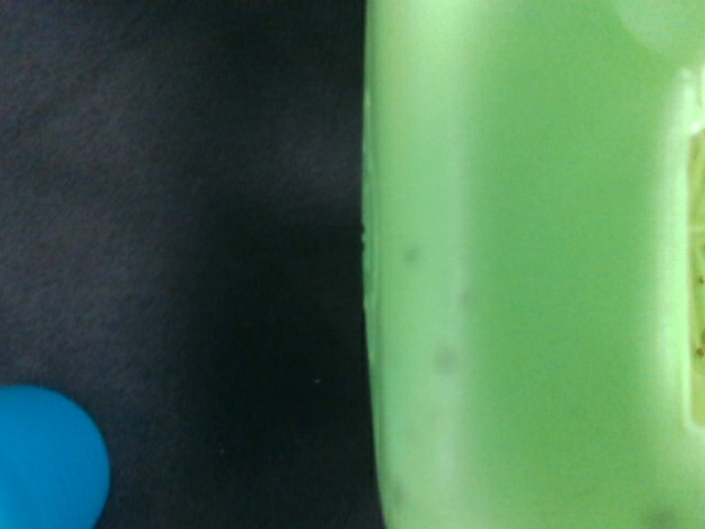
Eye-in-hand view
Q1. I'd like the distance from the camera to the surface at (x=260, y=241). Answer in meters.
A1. Looks like 0.224 m.

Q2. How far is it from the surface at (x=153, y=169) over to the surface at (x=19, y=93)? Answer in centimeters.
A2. They're about 5.1 cm apart.

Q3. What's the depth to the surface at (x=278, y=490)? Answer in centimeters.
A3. Approximately 22.5 cm.

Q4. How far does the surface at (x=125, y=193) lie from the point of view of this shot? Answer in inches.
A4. 8.8 in or so.

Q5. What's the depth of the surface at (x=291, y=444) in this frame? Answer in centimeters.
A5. It's about 22.5 cm away.

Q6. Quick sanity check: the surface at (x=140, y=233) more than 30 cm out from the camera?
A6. No.

